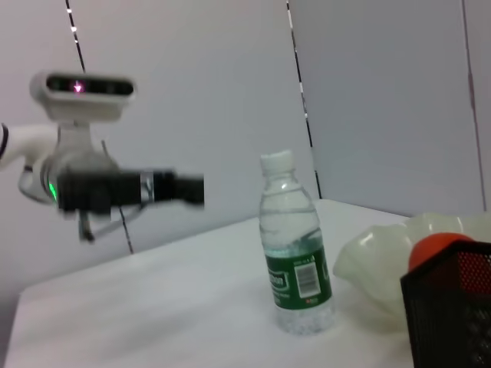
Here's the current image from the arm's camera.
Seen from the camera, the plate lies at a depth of 520 millimetres.
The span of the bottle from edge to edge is 57 millimetres.
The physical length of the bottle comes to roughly 179 millimetres.
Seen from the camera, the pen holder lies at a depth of 265 millimetres.
